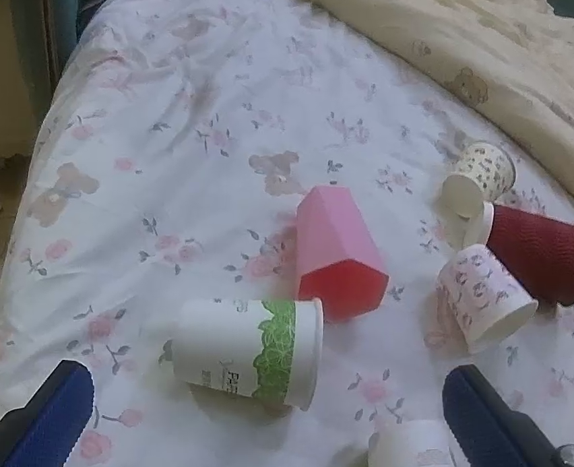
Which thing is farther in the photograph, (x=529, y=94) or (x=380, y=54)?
(x=380, y=54)

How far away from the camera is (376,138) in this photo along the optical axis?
18.42 inches

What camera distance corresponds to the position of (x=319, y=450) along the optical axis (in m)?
0.244

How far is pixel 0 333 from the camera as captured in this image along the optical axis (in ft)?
0.739

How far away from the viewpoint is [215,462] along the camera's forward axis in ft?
0.727

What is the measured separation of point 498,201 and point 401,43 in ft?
1.007

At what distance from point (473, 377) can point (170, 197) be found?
0.290 m

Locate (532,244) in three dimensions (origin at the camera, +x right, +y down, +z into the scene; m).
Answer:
(0.228, 0.008, 0.337)

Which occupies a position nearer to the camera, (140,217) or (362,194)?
(140,217)

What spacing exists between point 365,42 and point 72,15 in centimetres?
44.2

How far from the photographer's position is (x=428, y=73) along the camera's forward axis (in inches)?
22.68

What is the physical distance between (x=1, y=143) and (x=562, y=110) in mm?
1092

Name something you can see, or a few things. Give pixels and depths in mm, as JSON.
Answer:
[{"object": "pink cup", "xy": [338, 254], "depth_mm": 269}, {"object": "green-banded cup", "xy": [247, 350], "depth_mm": 220}, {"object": "floral bedsheet", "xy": [196, 99], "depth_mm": 424}, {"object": "small printed cup", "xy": [477, 179], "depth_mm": 388}, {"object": "cream quilt", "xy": [533, 38], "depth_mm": 735}, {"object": "pink-patterned cup", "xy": [486, 298], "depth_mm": 290}]

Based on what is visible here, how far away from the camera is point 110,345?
9.80 inches

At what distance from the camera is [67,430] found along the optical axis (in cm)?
8.8

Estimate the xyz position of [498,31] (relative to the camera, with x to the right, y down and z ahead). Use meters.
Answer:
(0.439, -0.417, 0.701)

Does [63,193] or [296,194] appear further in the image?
[296,194]

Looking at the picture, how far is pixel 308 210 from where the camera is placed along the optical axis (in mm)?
323
